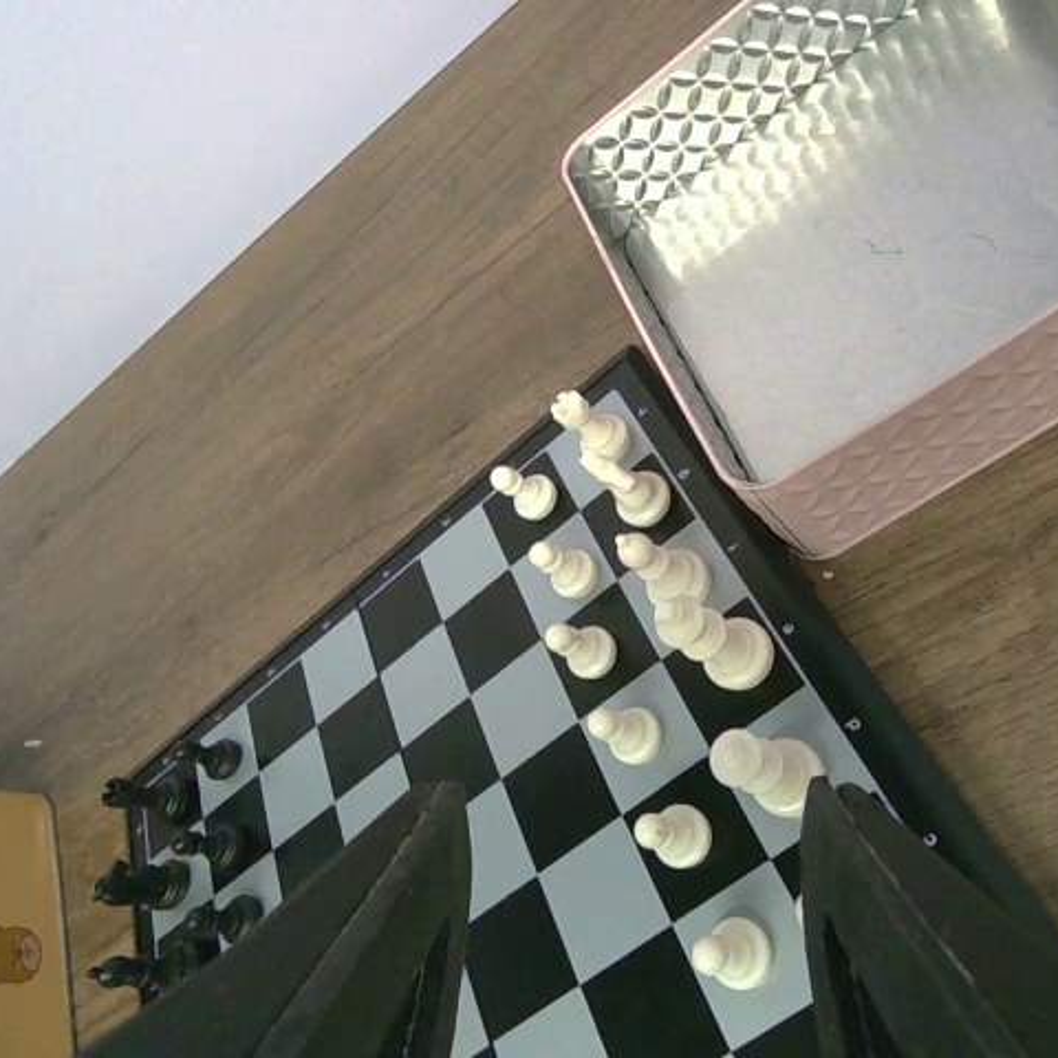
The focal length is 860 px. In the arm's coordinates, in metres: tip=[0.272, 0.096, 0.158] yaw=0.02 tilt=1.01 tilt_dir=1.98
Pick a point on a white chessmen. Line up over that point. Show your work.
White chessmen: at (675, 832)
Going straight down, the gripper lands at: (942, 902)
Error right in the picture: about -0.057 m
Error up in the picture: about 0.017 m
Picture right, in the arm's axes = (cos(yaw), sin(yaw)) = (cos(0.02), sin(0.02)) = (1.000, 0.020)
Picture up, in the arm's axes = (-sin(yaw), cos(yaw)) = (-0.020, 1.000)
Move = error right * picture right + error up * picture up = -0.057 * (1.000, 0.020) + 0.017 * (-0.020, 1.000) = (-0.057, 0.016) m
Goal = tip + move = (0.272, 0.096) + (-0.057, 0.016) = (0.215, 0.112) m
Distance to move = sqrt((-0.057)^2 + 0.016^2) = 0.059 m
Lined up before moving (within 0.02 m)? 0.059 >= 0.02, so no
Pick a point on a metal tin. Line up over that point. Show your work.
Metal tin: at (895, 230)
Going straight down, the gripper lands at: (942, 902)
Error right in the picture: about 0.019 m, after correcting for the viewing angle (in raw pixels, the point is left of the landing spot)
Error up in the picture: about 0.203 m
Picture right, in the arm's axes = (cos(yaw), sin(yaw)) = (cos(0.02), sin(0.02)) = (1.000, 0.020)
Picture up, in the arm's axes = (-sin(yaw), cos(yaw)) = (-0.020, 1.000)
Move = error right * picture right + error up * picture up = 0.019 * (1.000, 0.020) + 0.203 * (-0.020, 1.000) = (0.015, 0.203) m
Goal = tip + move = (0.272, 0.096) + (0.015, 0.203) = (0.287, 0.299) m
Distance to move = sqrt(0.015^2 + 0.203^2) = 0.204 m
Lined up before moving (within 0.02 m)? 0.204 >= 0.02, so no
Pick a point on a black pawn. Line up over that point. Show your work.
Black pawn: at (219, 759)
Going straight down, the gripper lands at: (942, 902)
Error right in the picture: about -0.249 m
Error up in the picture: about 0.054 m
Picture right, in the arm's axes = (cos(yaw), sin(yaw)) = (cos(0.02), sin(0.02)) = (1.000, 0.020)
Picture up, in the arm's axes = (-sin(yaw), cos(yaw)) = (-0.020, 1.000)
Move = error right * picture right + error up * picture up = -0.249 * (1.000, 0.020) + 0.054 * (-0.020, 1.000) = (-0.250, 0.049) m
Goal = tip + move = (0.272, 0.096) + (-0.250, 0.049) = (0.022, 0.145) m
Distance to move = sqrt((-0.250)^2 + 0.049^2) = 0.255 m
Lined up before moving (within 0.02 m)? 0.255 >= 0.02, so no
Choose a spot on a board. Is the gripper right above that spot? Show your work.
Board: at (419, 682)
Going straight down, the gripper lands at: (942, 902)
Error right in the picture: about -0.160 m
Error up in the picture: about 0.073 m
Picture right, in the arm's axes = (cos(yaw), sin(yaw)) = (cos(0.02), sin(0.02)) = (1.000, 0.020)
Picture up, in the arm's axes = (-sin(yaw), cos(yaw)) = (-0.020, 1.000)
Move = error right * picture right + error up * picture up = -0.160 * (1.000, 0.020) + 0.073 * (-0.020, 1.000) = (-0.161, 0.070) m
Goal = tip + move = (0.272, 0.096) + (-0.161, 0.070) = (0.111, 0.166) m
Distance to move = sqrt((-0.161)^2 + 0.070^2) = 0.176 m
Lined up (within 0.02 m)? 0.176 >= 0.02, so no
